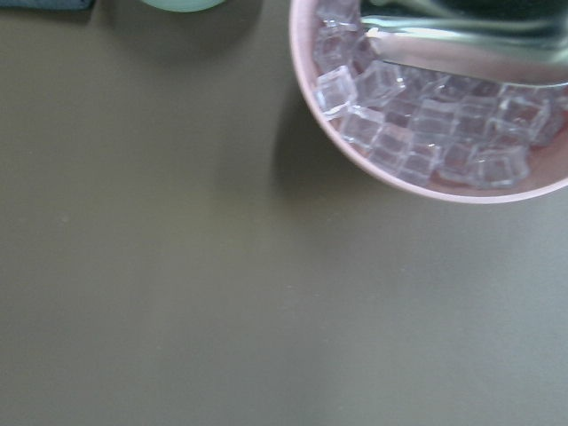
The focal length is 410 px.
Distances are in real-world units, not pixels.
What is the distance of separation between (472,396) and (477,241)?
11.3 centimetres

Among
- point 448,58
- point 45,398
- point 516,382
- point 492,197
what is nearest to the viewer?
point 492,197

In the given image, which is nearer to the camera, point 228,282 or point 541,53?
point 541,53

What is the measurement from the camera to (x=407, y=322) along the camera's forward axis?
307 mm

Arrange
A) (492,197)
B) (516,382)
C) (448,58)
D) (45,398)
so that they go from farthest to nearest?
(45,398) → (516,382) → (448,58) → (492,197)

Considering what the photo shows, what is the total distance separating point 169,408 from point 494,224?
284 millimetres

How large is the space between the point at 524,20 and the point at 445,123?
0.070 m

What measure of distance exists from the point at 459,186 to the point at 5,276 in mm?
355

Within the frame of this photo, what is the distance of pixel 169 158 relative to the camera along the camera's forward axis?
332 mm

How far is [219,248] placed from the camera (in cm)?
32.2

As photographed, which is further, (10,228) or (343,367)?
(10,228)

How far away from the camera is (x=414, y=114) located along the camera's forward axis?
0.271 meters

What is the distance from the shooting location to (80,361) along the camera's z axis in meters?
0.322

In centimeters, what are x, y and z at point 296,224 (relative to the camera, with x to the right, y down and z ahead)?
(0.9, 1.0, 31.9)

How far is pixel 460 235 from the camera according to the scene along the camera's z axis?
311 mm

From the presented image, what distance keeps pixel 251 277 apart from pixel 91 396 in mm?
156

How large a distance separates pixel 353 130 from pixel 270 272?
0.408 feet

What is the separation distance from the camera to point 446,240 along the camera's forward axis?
1.020 feet

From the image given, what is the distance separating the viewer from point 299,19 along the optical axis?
0.829 ft

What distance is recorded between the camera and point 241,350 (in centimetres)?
31.4

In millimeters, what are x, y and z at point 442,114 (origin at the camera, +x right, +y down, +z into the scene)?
(102, -63, 267)

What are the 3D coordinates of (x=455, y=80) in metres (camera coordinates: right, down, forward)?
(0.110, -0.085, 0.265)
